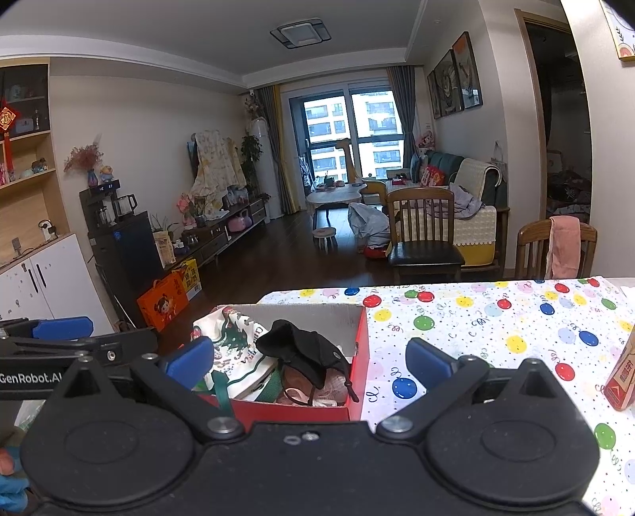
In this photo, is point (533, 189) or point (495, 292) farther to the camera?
point (533, 189)

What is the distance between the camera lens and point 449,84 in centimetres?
259.0

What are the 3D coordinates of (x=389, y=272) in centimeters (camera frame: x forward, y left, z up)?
(243.9, -65.3, -0.1)

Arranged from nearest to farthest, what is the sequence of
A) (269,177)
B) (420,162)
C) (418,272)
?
(418,272) → (420,162) → (269,177)

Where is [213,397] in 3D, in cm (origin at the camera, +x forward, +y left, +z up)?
(32.7, 12.0, -15.4)

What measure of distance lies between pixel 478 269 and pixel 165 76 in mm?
3663

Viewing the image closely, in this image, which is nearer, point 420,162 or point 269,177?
point 420,162

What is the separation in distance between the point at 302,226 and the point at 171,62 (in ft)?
9.269

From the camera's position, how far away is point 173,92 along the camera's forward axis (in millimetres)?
2826

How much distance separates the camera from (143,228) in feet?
6.980

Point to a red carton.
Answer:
[621, 377]

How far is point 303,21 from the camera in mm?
2323

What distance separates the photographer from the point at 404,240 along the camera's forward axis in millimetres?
1923

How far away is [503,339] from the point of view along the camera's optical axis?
0.461 metres

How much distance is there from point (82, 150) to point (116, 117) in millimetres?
634

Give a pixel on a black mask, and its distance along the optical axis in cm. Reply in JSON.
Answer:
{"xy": [306, 353], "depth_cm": 35.9}

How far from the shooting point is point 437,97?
3.223 m

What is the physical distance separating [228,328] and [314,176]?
4890mm

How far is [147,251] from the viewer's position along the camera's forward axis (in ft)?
7.107
